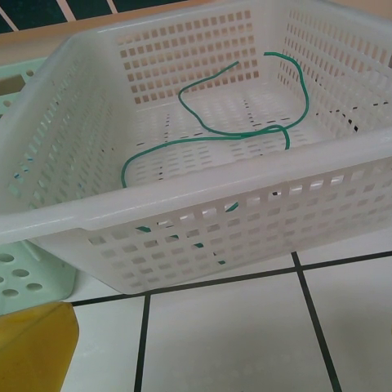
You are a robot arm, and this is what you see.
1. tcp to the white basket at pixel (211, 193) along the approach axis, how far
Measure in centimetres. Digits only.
3.9
